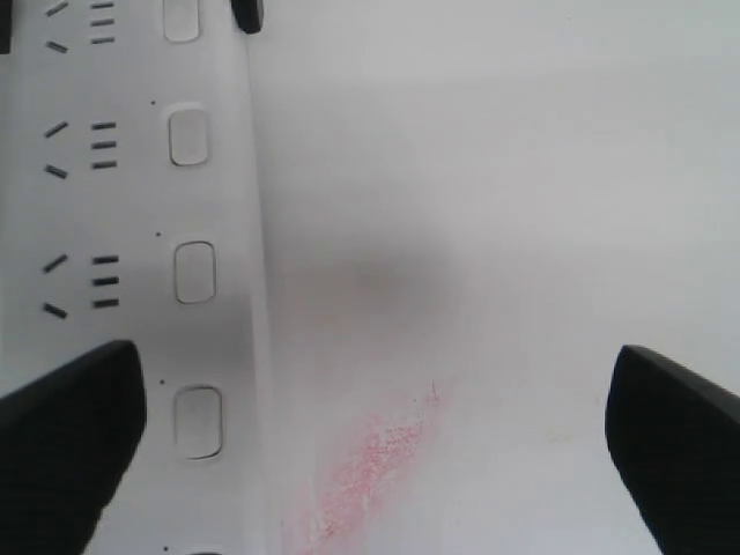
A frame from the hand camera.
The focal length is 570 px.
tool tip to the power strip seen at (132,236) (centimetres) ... 9
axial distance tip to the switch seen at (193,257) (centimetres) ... 5
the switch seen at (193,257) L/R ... left
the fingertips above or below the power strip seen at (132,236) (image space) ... below
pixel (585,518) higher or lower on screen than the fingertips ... lower
